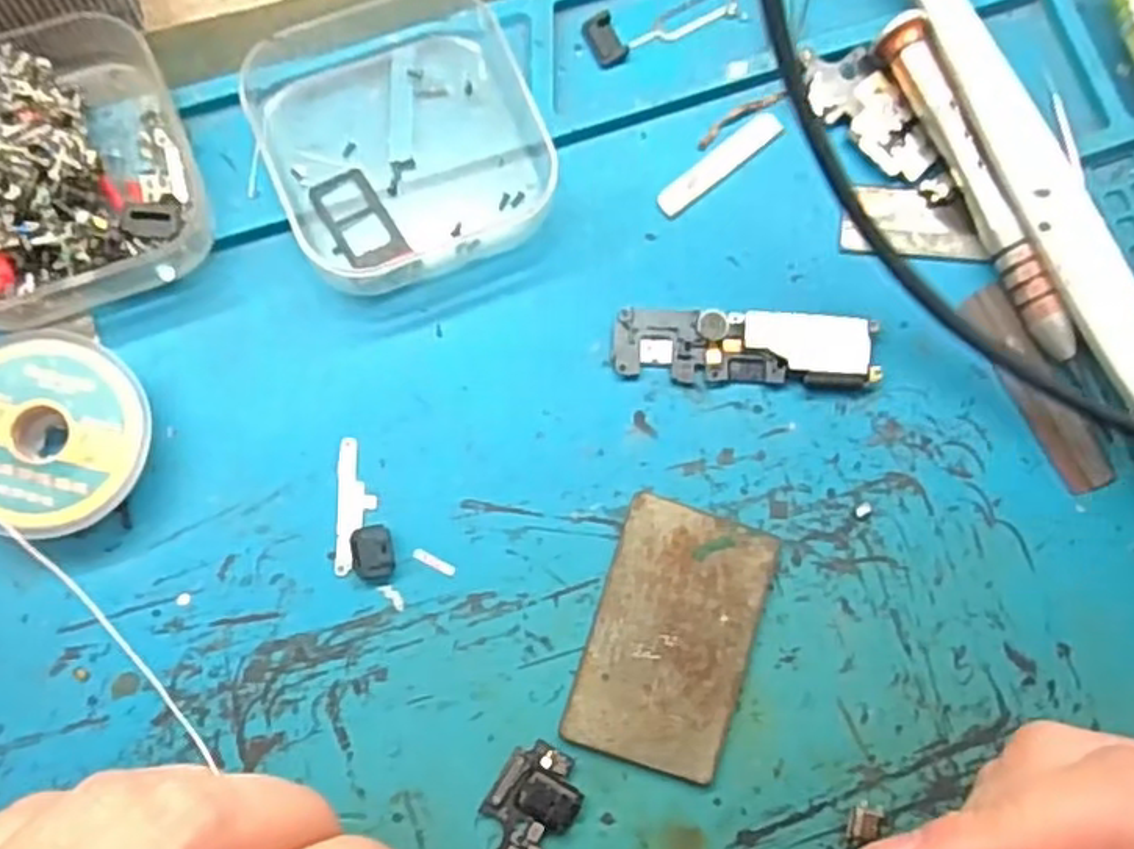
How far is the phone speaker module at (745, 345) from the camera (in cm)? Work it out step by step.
Opposite edges: (612, 345), (874, 352)
True size parallel to the image plane ≈ 6.4 cm
Size in the image = √((874 - 612)² + (352 - 345)²) = 262 px
Focal length ≈ 910 px
Depth = focal length × true size / size in the image = 910 × 6.4 / 262 = 22.2 cm
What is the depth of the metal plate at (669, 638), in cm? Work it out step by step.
Opposite edges: (712, 514), (633, 764)
True size parallel to the image plane ≈ 6.1 cm
Size in the image = √((712 - 633)² + (764 - 514)²) = 262 px
Depth = focal length × true size / size in the image = 910 × 6.1 / 262 = 21.2 cm
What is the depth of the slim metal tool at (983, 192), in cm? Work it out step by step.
Opposite edges: (893, 20), (1059, 363)
True size parallel to the image plane ≈ 9.5 cm
Size in the image = √((1059 - 893)² + (363 - 20)²) = 381 px
Depth = focal length × true size / size in the image = 910 × 9.5 / 381 = 22.7 cm
